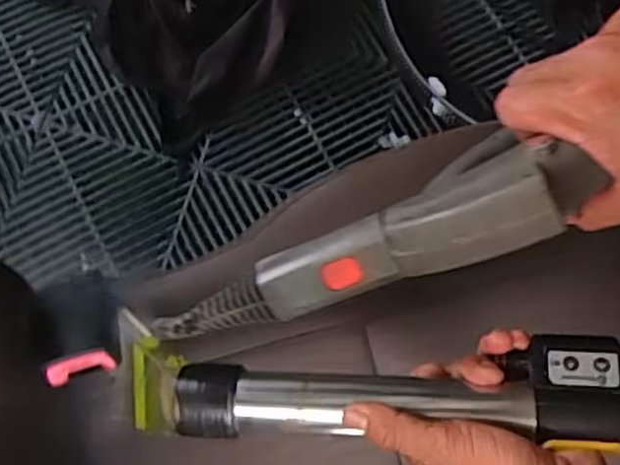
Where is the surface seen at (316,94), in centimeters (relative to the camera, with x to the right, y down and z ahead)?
(0.8, -16.8, 87.9)

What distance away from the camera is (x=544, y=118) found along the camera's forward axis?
34.2 cm

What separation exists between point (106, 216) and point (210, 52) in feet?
0.73

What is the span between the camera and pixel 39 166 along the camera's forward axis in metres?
0.85

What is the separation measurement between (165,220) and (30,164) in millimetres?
174

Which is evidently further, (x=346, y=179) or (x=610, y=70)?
(x=346, y=179)

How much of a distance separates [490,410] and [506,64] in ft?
1.93

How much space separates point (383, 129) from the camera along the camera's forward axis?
0.87 meters

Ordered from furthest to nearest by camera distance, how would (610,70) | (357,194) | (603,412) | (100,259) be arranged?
(100,259)
(357,194)
(603,412)
(610,70)

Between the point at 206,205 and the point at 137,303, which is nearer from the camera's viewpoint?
the point at 137,303

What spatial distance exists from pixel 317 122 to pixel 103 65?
0.27 metres

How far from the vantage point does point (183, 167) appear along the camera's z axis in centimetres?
85.0

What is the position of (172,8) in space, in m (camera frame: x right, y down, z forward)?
(-0.159, -0.258, 0.831)

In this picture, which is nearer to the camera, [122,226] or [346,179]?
[346,179]

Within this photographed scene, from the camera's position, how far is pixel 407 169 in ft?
1.70

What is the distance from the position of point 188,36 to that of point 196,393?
517 millimetres

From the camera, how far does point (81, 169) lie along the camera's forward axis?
33.39 inches

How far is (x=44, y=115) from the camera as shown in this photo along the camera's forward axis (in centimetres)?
86.1

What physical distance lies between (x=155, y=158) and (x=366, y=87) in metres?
0.27

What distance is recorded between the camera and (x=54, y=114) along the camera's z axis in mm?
861

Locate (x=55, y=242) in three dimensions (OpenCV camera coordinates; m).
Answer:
(-0.291, 0.012, 0.827)

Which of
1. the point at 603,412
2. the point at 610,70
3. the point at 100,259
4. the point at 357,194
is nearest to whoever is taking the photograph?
the point at 610,70

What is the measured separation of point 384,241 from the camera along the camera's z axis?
35.8 centimetres
